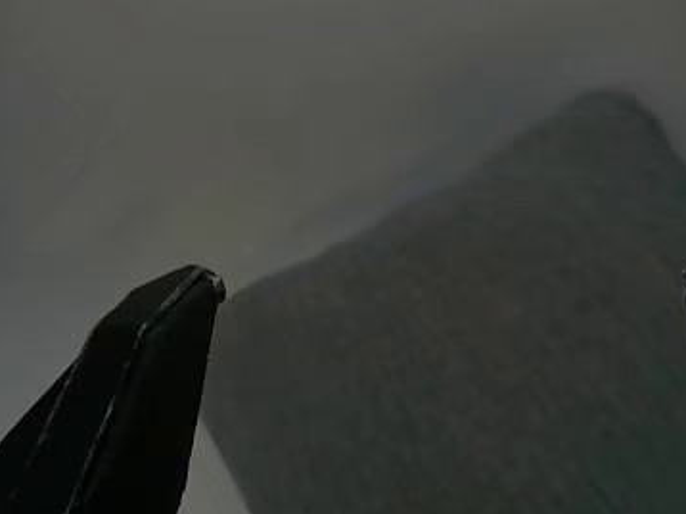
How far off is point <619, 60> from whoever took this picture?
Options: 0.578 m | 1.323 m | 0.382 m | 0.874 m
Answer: 0.382 m
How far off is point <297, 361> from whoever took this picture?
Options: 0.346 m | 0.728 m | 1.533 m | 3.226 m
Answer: 0.346 m
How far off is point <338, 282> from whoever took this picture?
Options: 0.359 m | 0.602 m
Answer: 0.359 m
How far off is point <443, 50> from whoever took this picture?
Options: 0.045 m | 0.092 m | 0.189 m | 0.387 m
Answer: 0.387 m
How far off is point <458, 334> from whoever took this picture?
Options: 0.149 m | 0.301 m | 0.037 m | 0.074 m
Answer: 0.301 m
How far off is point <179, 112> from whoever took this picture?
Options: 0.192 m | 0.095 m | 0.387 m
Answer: 0.387 m
